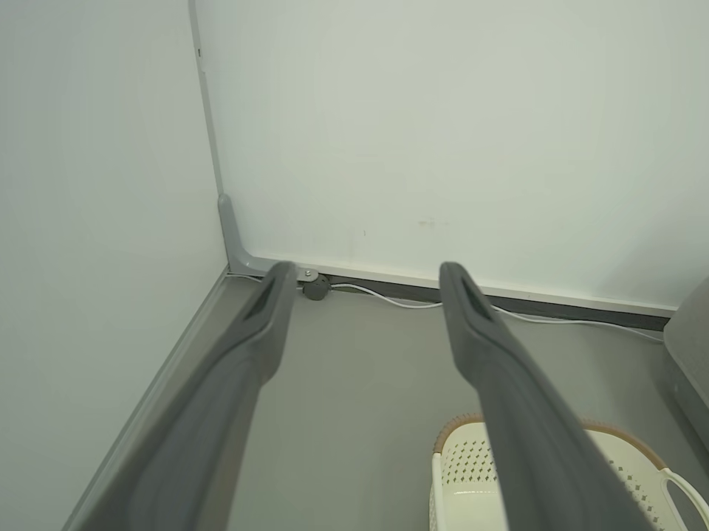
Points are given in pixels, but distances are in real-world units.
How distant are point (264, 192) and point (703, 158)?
0.73 metres

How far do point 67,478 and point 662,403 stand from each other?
85.1cm

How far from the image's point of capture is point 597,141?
21.60 inches

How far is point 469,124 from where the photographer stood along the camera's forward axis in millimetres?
555

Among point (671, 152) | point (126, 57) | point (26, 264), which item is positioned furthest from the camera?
point (671, 152)

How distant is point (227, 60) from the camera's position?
0.53m

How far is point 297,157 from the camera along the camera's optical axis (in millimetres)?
611

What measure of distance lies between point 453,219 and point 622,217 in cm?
29.2

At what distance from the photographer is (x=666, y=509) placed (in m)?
0.37

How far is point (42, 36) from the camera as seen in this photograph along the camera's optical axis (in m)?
0.27

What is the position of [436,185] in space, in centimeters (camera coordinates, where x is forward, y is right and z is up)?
(61.9, 14.1, 13.9)

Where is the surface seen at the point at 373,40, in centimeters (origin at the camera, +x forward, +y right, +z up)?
(49.9, 2.7, 32.2)

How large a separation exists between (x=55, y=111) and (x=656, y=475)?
0.71 metres

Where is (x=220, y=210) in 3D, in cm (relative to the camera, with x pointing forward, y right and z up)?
(64.1, -24.1, 9.9)

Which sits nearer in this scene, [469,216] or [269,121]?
[269,121]

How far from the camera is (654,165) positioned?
1.837 ft

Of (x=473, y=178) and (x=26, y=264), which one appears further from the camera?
(x=473, y=178)

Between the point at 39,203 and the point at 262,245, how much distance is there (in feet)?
1.45

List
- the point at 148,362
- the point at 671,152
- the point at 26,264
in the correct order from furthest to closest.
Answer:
the point at 671,152
the point at 148,362
the point at 26,264

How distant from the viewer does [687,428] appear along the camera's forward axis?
55.8 centimetres

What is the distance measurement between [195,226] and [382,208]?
31.9 centimetres

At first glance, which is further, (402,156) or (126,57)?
(402,156)

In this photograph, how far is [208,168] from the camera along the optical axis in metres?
0.59
